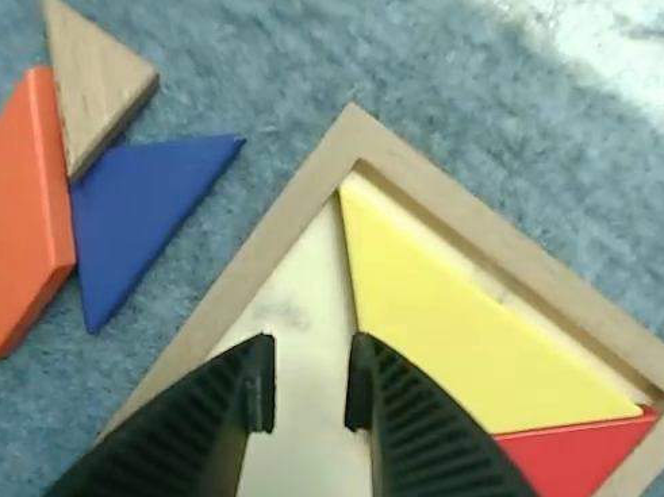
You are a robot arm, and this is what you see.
**Camera distance of point (x=276, y=208)?**
~151 mm.

**Distance of point (x=231, y=395) from camera < 57 mm?**
No.

**Camera-to-point (x=526, y=355) range?**
~154 mm.

**Please compute the straight-line distance between point (x=231, y=395) and point (x=526, y=355).**
~81 mm.

